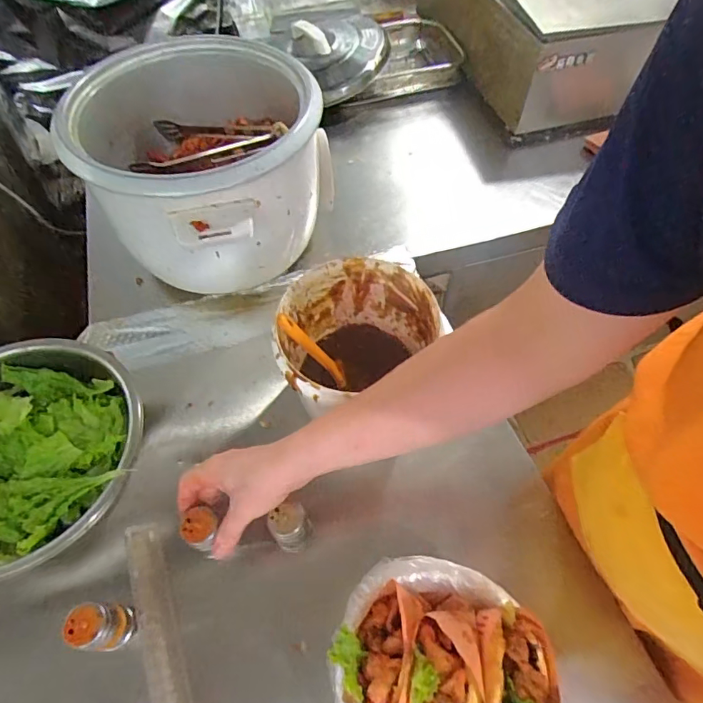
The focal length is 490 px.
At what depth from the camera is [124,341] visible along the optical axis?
701 mm

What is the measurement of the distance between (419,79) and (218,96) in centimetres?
46.1

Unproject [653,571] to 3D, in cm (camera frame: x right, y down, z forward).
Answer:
(25.2, 18.3, 40.8)

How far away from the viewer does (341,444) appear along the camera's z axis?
1.462ft

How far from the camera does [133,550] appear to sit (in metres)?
0.553

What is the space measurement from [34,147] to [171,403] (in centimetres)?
97.7

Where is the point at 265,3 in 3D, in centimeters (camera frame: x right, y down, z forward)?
(-20.6, -83.4, 117.0)

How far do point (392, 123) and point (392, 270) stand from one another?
545mm

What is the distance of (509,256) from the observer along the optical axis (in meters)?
0.870

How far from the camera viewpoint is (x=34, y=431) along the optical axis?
1.862ft

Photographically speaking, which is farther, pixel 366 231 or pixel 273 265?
pixel 366 231

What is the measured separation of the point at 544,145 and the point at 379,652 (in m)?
0.906

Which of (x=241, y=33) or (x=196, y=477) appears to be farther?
(x=241, y=33)

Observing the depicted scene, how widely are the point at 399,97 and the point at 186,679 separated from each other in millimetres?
1021

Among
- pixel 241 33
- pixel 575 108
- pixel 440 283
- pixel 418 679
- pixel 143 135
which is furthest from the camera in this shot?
pixel 241 33

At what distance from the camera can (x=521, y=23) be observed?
74.8 cm

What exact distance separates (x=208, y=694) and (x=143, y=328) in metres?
0.467

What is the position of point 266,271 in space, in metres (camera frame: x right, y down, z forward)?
(-0.122, -0.116, 0.704)

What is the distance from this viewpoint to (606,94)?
98.2cm

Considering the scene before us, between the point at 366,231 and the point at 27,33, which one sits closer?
the point at 366,231

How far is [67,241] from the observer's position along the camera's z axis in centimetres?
106.7

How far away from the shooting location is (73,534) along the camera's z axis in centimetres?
48.6

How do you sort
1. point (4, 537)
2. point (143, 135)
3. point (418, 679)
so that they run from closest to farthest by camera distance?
point (418, 679), point (4, 537), point (143, 135)
